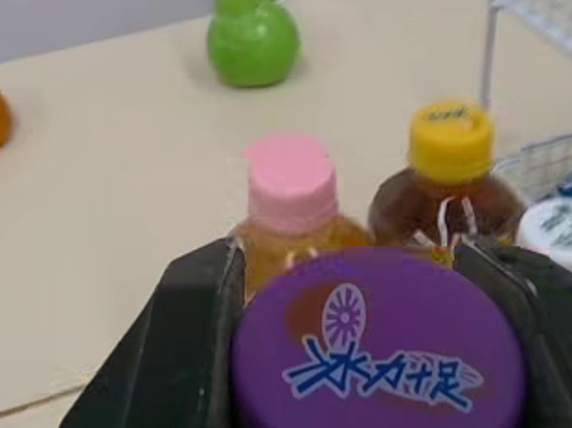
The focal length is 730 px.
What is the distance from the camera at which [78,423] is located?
0.063 m

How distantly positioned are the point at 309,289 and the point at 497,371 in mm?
21

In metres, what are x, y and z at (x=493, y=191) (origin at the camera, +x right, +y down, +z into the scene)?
(0.078, -0.008, 0.270)

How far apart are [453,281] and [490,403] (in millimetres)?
15

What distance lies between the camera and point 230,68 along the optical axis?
1.848 ft

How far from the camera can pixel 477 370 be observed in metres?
0.071

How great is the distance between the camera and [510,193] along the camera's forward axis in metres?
0.275

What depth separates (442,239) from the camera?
0.266 metres

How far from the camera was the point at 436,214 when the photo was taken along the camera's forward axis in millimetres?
267

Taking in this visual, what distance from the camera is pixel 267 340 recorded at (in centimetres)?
7.4

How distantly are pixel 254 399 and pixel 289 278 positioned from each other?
0.016 m

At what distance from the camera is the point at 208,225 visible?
18.00 inches

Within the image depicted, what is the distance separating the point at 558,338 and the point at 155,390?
1.53 inches

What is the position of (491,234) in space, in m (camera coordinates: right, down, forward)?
(0.075, 0.007, 0.264)

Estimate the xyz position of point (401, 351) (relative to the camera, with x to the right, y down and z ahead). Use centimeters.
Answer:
(1.2, 1.4, 7.3)

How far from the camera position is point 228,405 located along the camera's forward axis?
0.237ft
